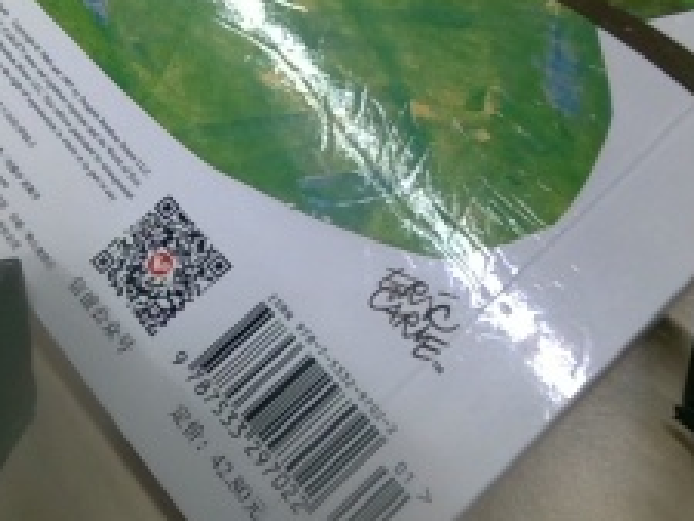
the spot at pixel (285, 497) depth (from camera) (m): 0.088
the spot at pixel (217, 380) depth (from camera) (m): 0.092
the spot at pixel (689, 146) depth (from camera) (m): 0.100
the spot at pixel (291, 356) depth (from camera) (m): 0.093
the spot at pixel (294, 23) depth (from camera) (m): 0.109
the spot at pixel (498, 420) depth (from camera) (m): 0.090
camera depth of the spot at pixel (155, 103) (m): 0.105
distance from the spot at pixel (294, 23) to the spot at pixel (498, 420) (m): 0.069
